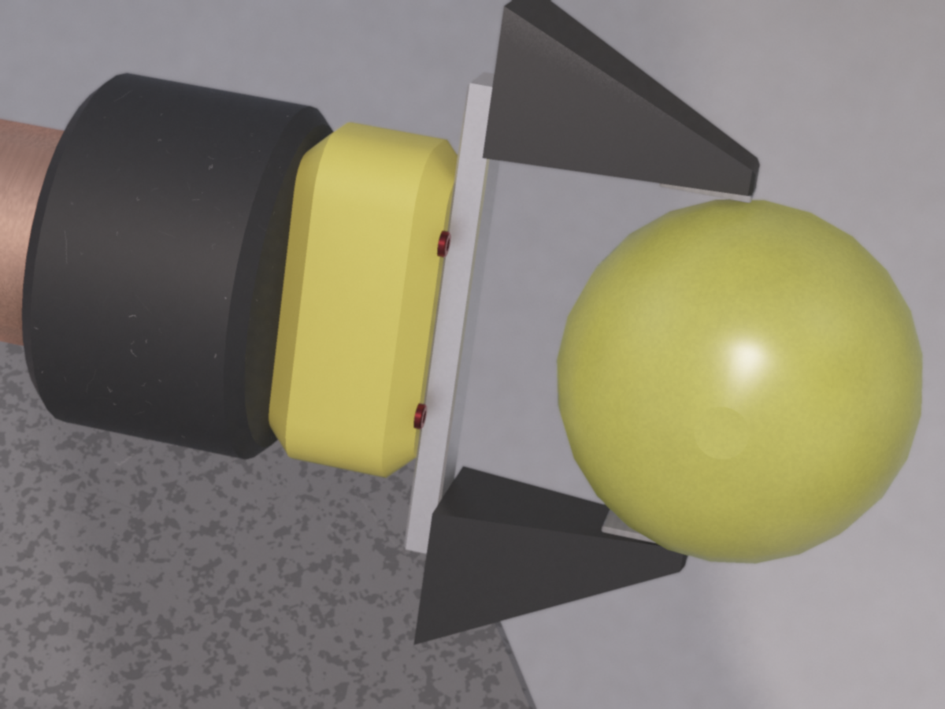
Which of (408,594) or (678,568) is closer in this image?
(678,568)

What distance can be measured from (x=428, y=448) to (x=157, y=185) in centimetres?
7.3

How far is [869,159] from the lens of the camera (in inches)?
71.26

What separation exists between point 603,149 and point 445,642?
18.8cm

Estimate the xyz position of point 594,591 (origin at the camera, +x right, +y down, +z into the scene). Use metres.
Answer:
(0.023, 0.045, 0.427)

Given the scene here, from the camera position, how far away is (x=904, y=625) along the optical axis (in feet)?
5.176

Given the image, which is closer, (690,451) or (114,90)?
(690,451)

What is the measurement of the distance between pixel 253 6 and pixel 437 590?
1.512 meters

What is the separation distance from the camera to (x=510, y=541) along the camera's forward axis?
424 millimetres

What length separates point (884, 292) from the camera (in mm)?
395

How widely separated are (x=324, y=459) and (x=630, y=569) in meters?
0.062

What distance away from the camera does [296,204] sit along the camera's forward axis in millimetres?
415

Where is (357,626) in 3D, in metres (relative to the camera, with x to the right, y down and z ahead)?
(-0.028, 0.068, 0.554)

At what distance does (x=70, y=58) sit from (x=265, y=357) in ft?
4.882

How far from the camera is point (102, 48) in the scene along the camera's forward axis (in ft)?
6.109

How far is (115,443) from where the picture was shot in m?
0.582

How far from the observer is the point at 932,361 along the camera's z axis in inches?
67.02

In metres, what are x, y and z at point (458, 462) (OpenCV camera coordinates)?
(-0.010, 0.079, 1.646)

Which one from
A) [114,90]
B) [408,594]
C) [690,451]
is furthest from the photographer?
[408,594]

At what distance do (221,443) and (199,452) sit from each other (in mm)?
165

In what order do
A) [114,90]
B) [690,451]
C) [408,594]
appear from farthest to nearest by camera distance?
[408,594], [114,90], [690,451]

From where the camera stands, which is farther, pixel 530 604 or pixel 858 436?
pixel 530 604

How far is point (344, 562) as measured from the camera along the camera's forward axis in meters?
0.564
